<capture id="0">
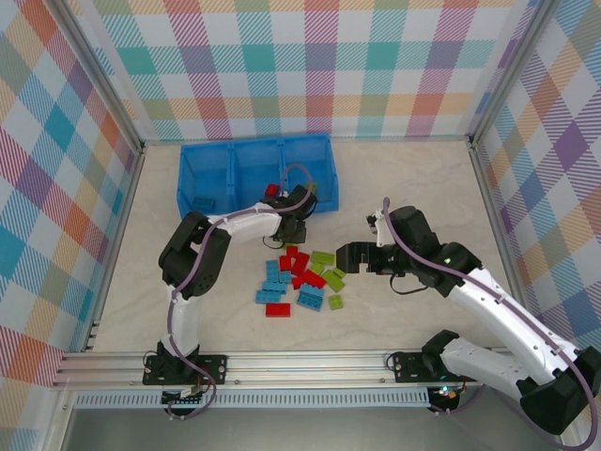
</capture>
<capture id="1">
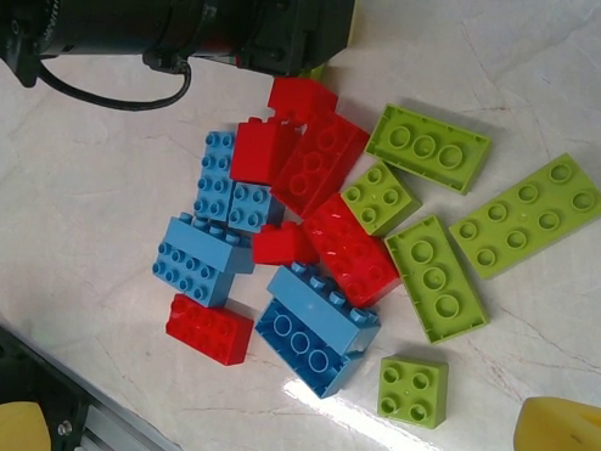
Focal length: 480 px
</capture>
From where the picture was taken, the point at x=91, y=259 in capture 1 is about four hundred thirty-eight millimetres away.
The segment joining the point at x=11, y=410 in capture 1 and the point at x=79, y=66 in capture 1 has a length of four hundred eighty-four millimetres.
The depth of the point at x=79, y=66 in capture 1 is four hundred eighty-five millimetres.
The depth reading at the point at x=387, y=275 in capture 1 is two hundred sixty-six millimetres.
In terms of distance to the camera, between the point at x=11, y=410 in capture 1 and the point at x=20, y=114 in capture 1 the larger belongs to the point at x=20, y=114 in capture 1.
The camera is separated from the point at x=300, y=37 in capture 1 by two hundred thirty-six millimetres.
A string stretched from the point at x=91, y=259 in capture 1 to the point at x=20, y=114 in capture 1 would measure two hundred thirty-two millimetres.
